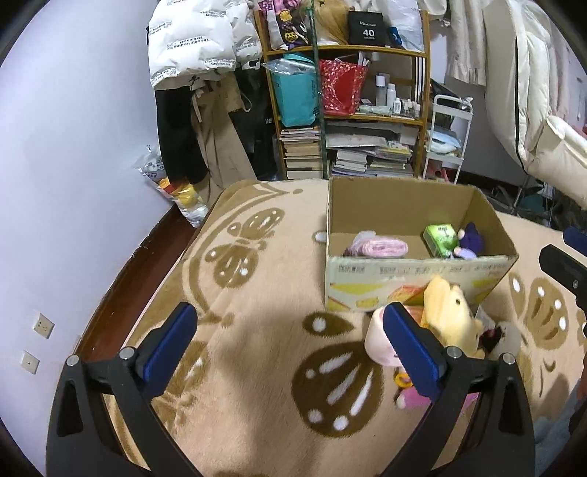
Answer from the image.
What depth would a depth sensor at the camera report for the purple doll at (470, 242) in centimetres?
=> Estimated at 23.5 cm.
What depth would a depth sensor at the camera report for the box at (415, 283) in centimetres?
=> Estimated at 21.2 cm.
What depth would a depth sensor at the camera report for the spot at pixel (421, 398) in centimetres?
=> Estimated at 16.8 cm.
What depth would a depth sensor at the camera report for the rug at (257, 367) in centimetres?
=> Estimated at 24.1 cm.
